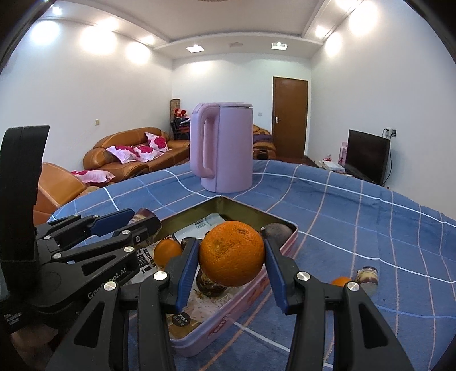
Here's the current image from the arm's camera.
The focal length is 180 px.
Of the orange at (231,250) and the blue cloth at (352,223), the one in front from the camera's view is the orange.
The width of the orange at (231,250) is 4.3 centimetres.
